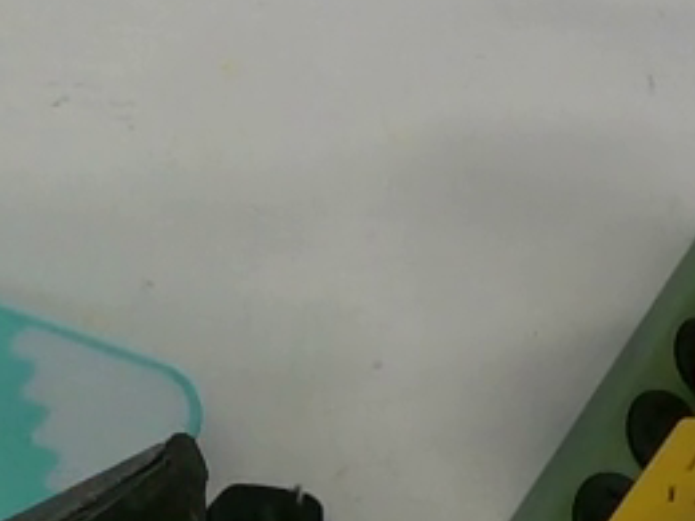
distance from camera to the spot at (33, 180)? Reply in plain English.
The spot at (33, 180) sits about 34.8 cm away.
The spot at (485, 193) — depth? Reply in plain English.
Close to 42.5 cm.
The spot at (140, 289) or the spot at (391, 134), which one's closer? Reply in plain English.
It's the spot at (140, 289).
